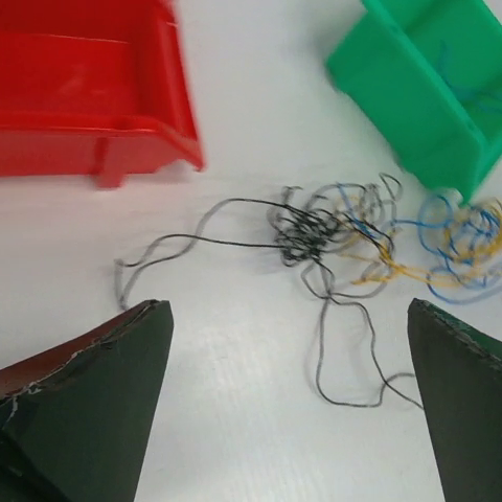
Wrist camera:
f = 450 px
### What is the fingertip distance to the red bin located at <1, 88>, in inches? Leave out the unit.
9.9

